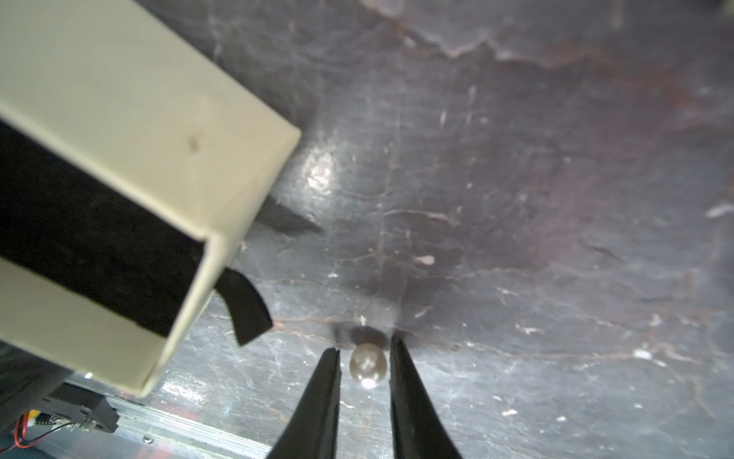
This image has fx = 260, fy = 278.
How far does the point at [323, 384] lie from the point of view of this shot? Roughly is fine. Approximately 8 centimeters
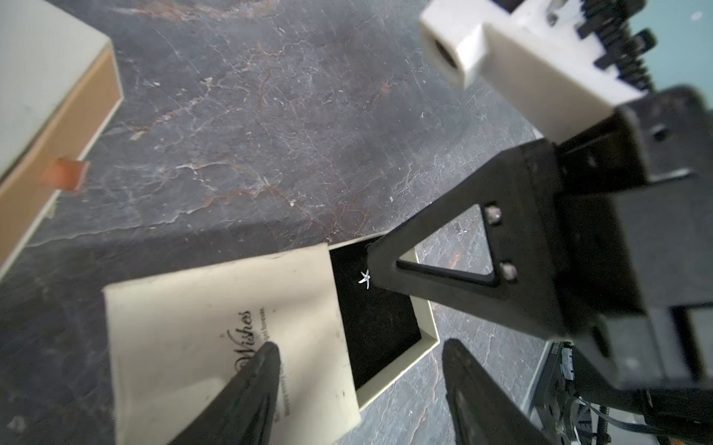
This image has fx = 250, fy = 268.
How far does the point at [455, 335] lie from the point of view of this shot? Roughly is fine. Approximately 22 centimeters
